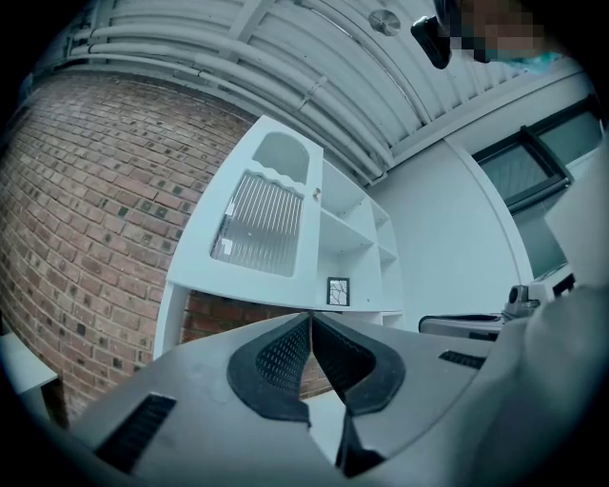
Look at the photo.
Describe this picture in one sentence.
A fisheye view past a gripper's dark jaws shows a white cabinet with shelves and a glass-panelled door, next to a brick wall and under a white ceiling with pipes.
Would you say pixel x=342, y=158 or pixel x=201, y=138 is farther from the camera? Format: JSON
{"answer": "pixel x=342, y=158"}
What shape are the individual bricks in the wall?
Rectangular
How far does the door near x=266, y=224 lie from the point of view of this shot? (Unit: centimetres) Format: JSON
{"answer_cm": 31.7}
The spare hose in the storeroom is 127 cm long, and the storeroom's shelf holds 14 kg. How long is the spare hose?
The spare hose is 127 cm long.
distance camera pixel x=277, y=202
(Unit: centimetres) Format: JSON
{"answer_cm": 35.2}
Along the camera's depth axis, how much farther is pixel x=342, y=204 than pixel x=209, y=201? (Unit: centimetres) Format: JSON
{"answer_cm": 61.7}
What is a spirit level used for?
A spirit level is used to check whether a surface is level or upright.
